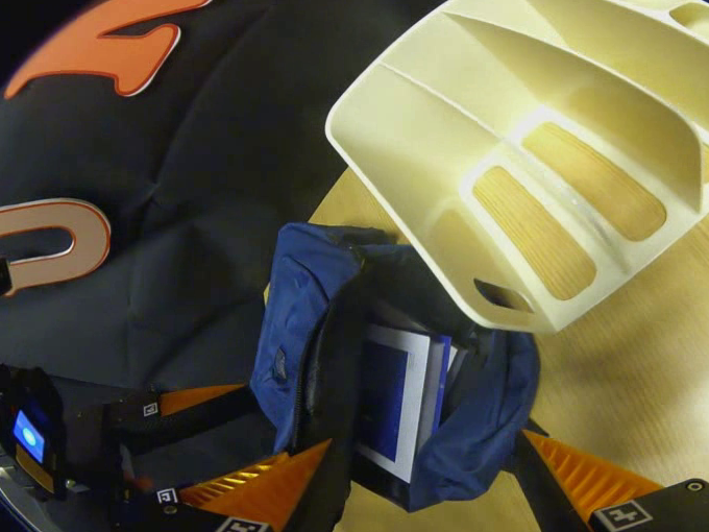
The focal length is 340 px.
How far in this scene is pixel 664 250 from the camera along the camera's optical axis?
0.19 m

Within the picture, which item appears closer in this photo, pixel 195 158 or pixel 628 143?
pixel 628 143

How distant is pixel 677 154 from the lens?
16.5 centimetres

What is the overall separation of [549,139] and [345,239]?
0.829 ft

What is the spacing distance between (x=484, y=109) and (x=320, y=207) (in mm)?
402

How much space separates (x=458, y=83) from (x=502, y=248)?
0.611ft

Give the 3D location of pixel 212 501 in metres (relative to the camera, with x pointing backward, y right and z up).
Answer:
(-0.078, -0.054, -0.085)

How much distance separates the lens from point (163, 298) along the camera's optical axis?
0.60 m

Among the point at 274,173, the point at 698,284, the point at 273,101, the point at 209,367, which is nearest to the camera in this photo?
the point at 698,284

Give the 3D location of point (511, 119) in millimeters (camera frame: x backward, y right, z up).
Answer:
(-292, 153, 181)

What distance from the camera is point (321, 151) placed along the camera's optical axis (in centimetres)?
53.1

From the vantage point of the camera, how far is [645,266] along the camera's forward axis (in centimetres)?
19.7

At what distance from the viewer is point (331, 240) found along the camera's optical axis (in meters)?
0.36

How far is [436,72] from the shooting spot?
0.808 ft

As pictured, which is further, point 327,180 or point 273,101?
point 327,180

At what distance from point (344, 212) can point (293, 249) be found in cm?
18.2

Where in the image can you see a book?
(395,395)

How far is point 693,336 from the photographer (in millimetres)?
152
